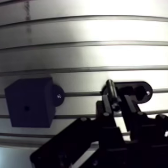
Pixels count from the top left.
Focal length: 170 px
Which of these is closer to the viewer: the dark cube block near (28, 107) or the spot at pixel (91, 92)?
The dark cube block near (28, 107)
Which of these is closer to the viewer: the spot at pixel (167, 105) or the spot at pixel (50, 12)?
The spot at pixel (50, 12)
How far away from the viewer does the spot at pixel (66, 91) sit?
344 mm
How far is the spot at pixel (147, 47) from the dark cube block near (28, 107)?
250 mm
Let me know the depth of the spot at pixel (147, 47).
317 mm
Is the spot at pixel (85, 27) less than 500 mm out from the lens? Answer yes or no.
Yes
